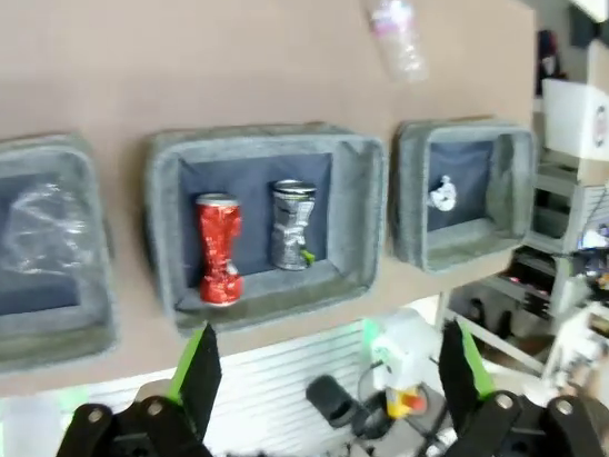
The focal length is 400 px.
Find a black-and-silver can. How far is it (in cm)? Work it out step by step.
Position in the image: (293, 196)
Edges: (274, 224), (307, 225)
Apparent size = √((307 - 274)² + (225 - 224)²) = 33 px
True size ≈ 4.2 cm
Depth = focal length × true size / apparent size = 400 × 4.2 / 33 = 50.9 cm
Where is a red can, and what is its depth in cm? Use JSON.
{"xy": [219, 211], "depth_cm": 43.4}
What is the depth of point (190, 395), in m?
0.112
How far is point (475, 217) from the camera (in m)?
0.737
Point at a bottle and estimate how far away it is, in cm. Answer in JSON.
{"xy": [392, 15], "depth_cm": 47.5}
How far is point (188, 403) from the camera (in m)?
0.109
